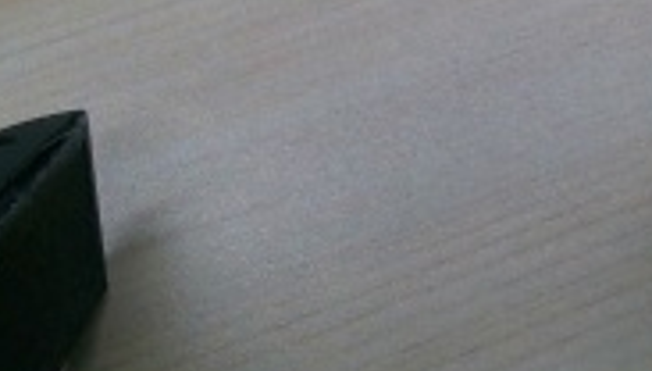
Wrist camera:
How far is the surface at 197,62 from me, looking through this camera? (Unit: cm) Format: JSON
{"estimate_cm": 11.7}
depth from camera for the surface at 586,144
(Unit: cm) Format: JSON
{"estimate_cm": 10.8}
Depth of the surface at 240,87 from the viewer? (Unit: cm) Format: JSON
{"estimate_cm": 11.5}
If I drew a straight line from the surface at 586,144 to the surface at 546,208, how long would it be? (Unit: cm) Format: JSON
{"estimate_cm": 1.1}
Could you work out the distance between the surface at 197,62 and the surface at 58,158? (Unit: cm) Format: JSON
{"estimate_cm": 3.9}
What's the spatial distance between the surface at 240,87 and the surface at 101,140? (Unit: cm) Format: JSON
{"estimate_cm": 2.1}
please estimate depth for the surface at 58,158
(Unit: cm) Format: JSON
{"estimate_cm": 8.3}
